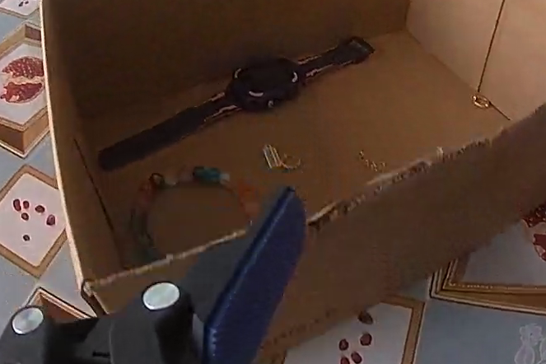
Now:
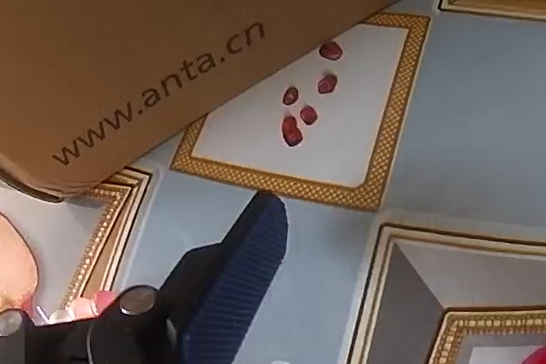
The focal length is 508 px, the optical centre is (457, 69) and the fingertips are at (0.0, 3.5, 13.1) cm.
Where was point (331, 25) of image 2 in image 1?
[366, 304]
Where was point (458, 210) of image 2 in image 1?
out of view
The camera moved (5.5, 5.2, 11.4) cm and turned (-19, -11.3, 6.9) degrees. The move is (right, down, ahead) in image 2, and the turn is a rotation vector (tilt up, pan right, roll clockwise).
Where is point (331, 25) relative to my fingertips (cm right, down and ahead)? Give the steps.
Same point in image 1: (366, 304)
Lens distortion: large, but it mostly cancels out here
With the camera's turn undone = (366, 304) rotated by (19, 11.3, -6.9) degrees = (488, 122)
Parallax in x = 488 - 331 = 157 px
Pixels from centre = 488 - 457 = 31 px
Depth = (focal length · move right - pixels from centre · move ahead) / parallax = (508 · 5.5 - 31 · 11.4) / 157 = (2794 - 353.4) / 157 = 2440.6 / 157 = 15.5 cm
Right of the camera = (x - centre x) · depth / focal length = (331 - 457) · 15.5 / 508 = -3.8 cm
Down from the camera = (y - centre y) · depth / focal length = (25 - 69) · 15.5 / 508 = -1.3 cm
Offset = (right, down, depth) - fingertips = (-3.8, -1.3, 15.5) - (0.0, 3.5, 13.1) = (-3.8, -4.8, 2.4) cm
If I closed now, would that point be between the fingertips? no
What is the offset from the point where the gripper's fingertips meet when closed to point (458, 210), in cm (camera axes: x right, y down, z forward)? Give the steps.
Same point in image 1: out of view, so can't triangulate
Estimated depth ≈ 13.1 cm
Right of the camera = (x - centre x) · depth / focal length = (458 - 457) · 13.1 / 508 = 0.0 cm
Down from the camera = (y - centre y) · depth / focal length = (210 - 69) · 13.1 / 508 = 3.6 cm
Offset = (right, down, depth) - fingertips = (0.0, 3.6, 13.1) - (0.0, 3.5, 13.1) = (0.0, 0.1, 0.0) cm
If I closed now, would that point be between the fingertips? yes
